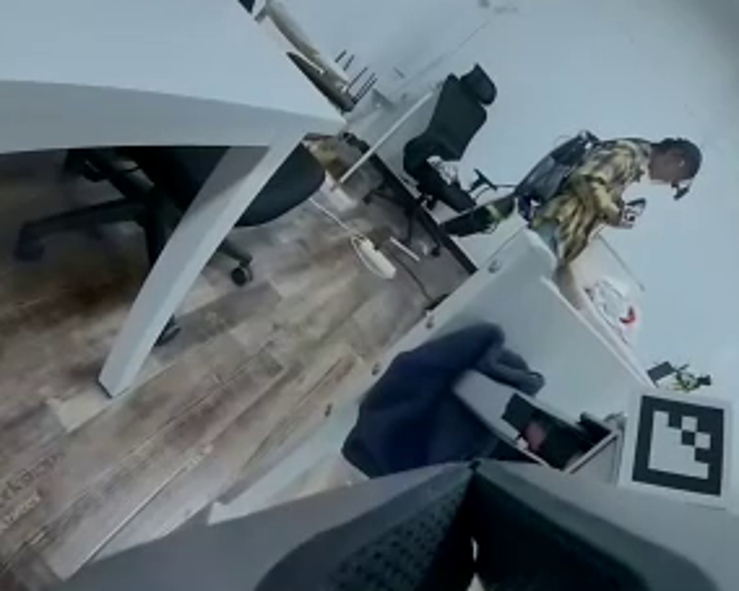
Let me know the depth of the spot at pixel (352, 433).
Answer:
Roughly 0.30m.
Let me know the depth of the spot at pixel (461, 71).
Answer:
Roughly 2.47m.
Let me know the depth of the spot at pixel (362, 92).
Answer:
Roughly 2.10m.
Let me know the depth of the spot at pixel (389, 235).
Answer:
Roughly 2.30m.
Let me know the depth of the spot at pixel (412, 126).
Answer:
Roughly 2.60m.
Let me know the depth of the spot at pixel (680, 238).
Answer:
Roughly 2.19m.
